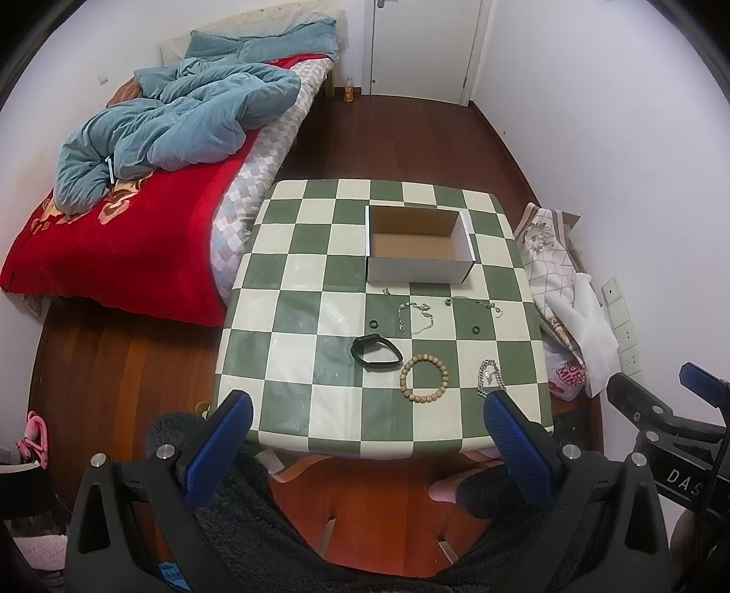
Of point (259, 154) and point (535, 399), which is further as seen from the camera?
point (259, 154)

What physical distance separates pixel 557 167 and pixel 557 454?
1.455 m

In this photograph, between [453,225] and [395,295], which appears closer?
[395,295]

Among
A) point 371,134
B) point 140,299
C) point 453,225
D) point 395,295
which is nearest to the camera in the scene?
point 395,295

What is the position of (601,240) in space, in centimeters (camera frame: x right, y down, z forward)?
(90.0, -26.8, 77.2)

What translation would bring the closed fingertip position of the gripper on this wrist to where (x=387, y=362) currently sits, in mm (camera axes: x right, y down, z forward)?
(30, 44, 284)

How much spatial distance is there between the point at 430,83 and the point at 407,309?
236.7 centimetres

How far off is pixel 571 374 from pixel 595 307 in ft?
0.741

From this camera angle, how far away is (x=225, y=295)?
0.599 metres

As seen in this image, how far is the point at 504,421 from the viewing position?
0.090m

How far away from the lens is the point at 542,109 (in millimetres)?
976

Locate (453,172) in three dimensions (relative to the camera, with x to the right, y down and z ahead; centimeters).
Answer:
(48.2, -77.6, 138.9)

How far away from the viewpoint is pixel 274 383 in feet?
1.321

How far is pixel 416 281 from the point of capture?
49.1 cm

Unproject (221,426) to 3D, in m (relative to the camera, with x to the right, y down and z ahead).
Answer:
(-0.050, 0.040, 0.080)

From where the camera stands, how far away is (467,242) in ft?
1.501

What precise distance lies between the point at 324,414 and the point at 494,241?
1.599 ft

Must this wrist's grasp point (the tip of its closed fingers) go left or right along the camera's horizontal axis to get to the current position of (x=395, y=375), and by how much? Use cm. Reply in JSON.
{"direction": "right", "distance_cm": 4.2}

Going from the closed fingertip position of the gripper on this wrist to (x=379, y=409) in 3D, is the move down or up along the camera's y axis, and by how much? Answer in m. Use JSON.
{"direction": "down", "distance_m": 0.112}

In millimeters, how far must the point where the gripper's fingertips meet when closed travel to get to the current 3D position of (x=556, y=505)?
99

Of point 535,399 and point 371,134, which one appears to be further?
point 371,134

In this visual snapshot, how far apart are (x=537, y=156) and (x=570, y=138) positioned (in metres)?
0.310

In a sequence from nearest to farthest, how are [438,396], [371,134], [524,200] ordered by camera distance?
[438,396] → [524,200] → [371,134]

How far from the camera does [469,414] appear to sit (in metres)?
0.393

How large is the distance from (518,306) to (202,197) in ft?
2.341

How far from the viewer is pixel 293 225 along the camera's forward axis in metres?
0.550

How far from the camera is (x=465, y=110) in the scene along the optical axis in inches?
74.37
